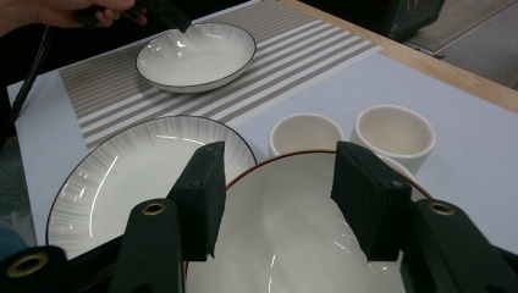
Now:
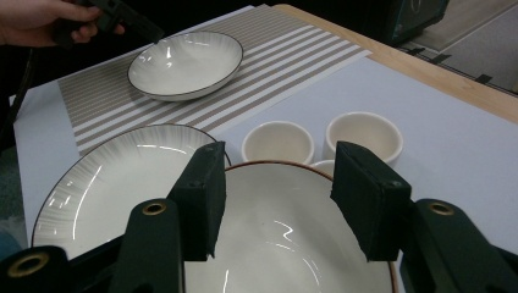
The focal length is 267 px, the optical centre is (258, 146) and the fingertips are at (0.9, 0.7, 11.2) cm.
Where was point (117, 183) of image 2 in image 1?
[132, 177]
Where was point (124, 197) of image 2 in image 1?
[138, 191]
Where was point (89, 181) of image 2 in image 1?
[104, 174]
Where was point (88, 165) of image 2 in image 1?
[101, 157]
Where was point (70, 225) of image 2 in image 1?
[85, 220]
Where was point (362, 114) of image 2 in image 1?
[392, 107]
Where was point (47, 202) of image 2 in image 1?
[59, 195]
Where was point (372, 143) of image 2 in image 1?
[400, 137]
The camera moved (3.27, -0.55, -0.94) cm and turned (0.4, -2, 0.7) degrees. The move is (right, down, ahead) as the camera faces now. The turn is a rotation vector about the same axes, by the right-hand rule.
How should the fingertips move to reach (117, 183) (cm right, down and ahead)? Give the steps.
Same point in image 1: (132, 177)
Lens distortion: small
Corrected for the turn = (132, 177) rotated by (-0.4, 2, -0.7) degrees = (144, 180)
Parallax in x = 144 − 117 = 27 px
Pixels from centre = 144 − 258 = -114 px
Depth = (focal length × move right − pixels from centre × move ahead) ÷ parallax = (267 × 3.27 − (-114) × (-0.94)) ÷ 27 = (873.09 − 107.16) ÷ 27 = 765.93 ÷ 27 = 28.4 cm
Right of the camera = (x − centre x) × depth ÷ focal length = (117 − 258) × 28.4 ÷ 267 = -15.0 cm
Down from the camera = (y − centre y) × depth ÷ focal length = (183 − 146) × 28.4 ÷ 267 = 3.9 cm
From the fingertips = (right, down, depth) − fingertips = (-15.0, 3.9, 28.4) − (0.9, 0.7, 11.2) = (-15.9, 3.2, 17.2) cm
Between the fingers? no
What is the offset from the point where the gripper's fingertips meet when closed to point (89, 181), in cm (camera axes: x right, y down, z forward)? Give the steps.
Same point in image 1: (104, 174)
Lens distortion: small
Corrected for the turn = (104, 174) rotated by (-0.4, 2, -0.7) degrees = (116, 177)
Parallax in x = 116 − 89 = 27 px
Pixels from centre = 116 − 258 = -142 px
Depth = (focal length × move right − pixels from centre × move ahead) ÷ parallax = (267 × 3.27 − (-142) × (-0.94)) ÷ 27 = (873.09 − 133.48) ÷ 27 = 739.61 ÷ 27 = 27.4 cm
Right of the camera ≈ -17.5 cm
Down from the camera ≈ 3.6 cm
From the fingertips = (right, down, depth) − fingertips = (-17.5, 3.6, 27.4) − (0.9, 0.7, 11.2) = (-18.4, 2.9, 16.2) cm
Between the fingers? no
